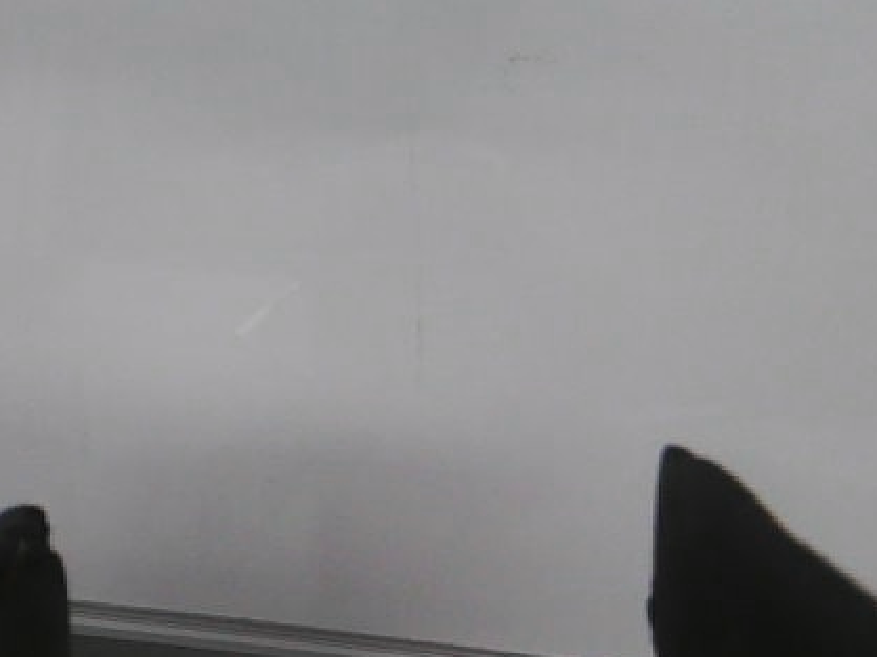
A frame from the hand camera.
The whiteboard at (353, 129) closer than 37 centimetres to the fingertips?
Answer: yep
